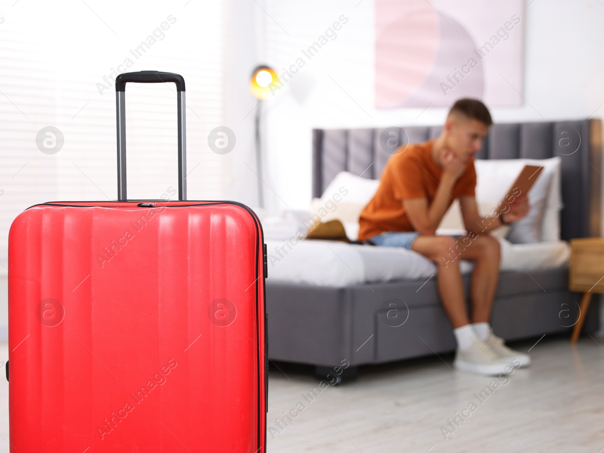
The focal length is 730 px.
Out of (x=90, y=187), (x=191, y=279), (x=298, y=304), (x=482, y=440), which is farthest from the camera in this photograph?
(x=90, y=187)

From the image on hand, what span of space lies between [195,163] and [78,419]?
3390mm

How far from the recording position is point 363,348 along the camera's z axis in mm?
2613

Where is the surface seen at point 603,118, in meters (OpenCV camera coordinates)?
(1.54, -0.55, 3.72)

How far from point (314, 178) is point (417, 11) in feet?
3.89

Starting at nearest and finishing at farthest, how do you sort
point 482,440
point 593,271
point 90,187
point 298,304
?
point 482,440 < point 298,304 < point 593,271 < point 90,187

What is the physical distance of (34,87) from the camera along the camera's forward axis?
3831 mm

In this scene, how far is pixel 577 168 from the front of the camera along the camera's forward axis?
12.1 ft

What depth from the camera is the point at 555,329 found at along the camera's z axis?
352 cm

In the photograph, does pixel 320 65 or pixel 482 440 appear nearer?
pixel 482 440

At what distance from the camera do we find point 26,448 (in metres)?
1.36

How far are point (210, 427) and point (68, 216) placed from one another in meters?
0.46

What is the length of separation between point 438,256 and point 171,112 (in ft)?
7.42

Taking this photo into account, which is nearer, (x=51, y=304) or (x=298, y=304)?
(x=51, y=304)

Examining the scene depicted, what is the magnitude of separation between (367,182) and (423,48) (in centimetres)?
89

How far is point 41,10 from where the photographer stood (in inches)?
151

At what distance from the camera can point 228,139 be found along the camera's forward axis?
16.0 feet

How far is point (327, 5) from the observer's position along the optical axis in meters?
4.73

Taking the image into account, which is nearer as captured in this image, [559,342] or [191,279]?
[191,279]

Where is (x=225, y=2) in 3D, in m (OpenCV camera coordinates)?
(-0.51, -1.49, 4.87)

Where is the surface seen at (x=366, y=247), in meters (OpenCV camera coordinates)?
(0.24, 0.08, 2.74)

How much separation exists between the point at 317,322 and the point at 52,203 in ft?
4.46

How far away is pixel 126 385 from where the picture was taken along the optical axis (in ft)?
4.34
